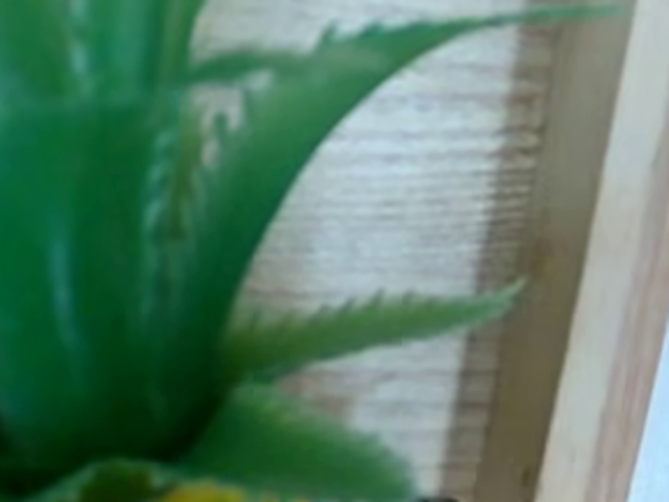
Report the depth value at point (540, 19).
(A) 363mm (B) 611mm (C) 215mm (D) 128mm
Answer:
(D)
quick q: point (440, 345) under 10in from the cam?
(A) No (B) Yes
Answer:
(B)
